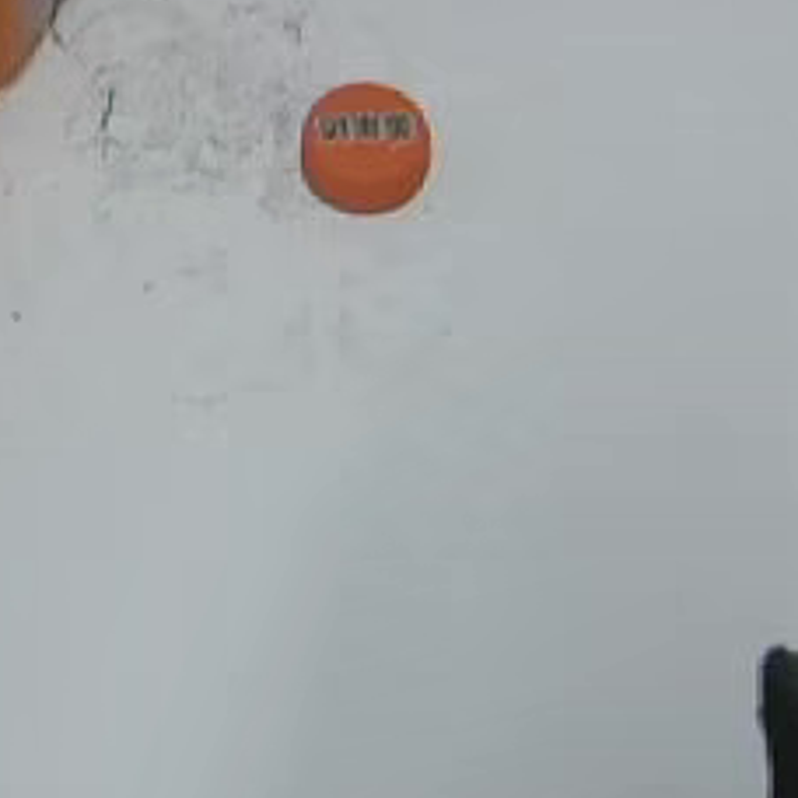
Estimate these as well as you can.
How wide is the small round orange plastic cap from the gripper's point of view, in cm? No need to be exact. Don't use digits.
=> three centimetres
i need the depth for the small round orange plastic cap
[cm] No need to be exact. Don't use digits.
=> thirty-seven centimetres
